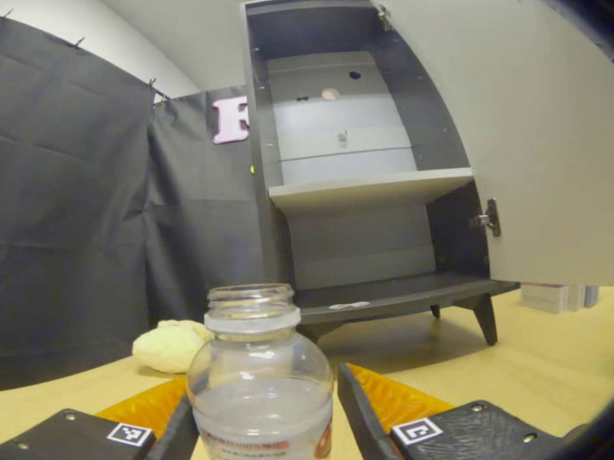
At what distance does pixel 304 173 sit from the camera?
70.3cm

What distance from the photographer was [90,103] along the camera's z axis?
812mm

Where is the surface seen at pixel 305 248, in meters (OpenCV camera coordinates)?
(-0.003, 0.053, 0.672)

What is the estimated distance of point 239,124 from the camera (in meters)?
1.264

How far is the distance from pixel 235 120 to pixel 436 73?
43.32 inches

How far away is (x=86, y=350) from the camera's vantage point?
617mm

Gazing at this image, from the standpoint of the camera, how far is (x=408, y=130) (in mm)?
676

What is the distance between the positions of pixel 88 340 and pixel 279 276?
812 mm

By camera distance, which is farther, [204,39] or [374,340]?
[204,39]

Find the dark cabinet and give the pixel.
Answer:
(351, 175)

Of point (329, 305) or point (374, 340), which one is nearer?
point (329, 305)

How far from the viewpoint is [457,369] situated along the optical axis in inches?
13.02

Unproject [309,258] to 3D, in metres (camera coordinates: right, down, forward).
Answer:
(0.007, 0.079, 0.671)

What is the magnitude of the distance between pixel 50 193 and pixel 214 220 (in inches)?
26.10

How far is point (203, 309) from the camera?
99.3cm

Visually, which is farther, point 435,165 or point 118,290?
point 118,290

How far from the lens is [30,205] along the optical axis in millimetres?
535

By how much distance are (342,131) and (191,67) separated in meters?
2.748

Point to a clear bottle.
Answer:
(261, 414)
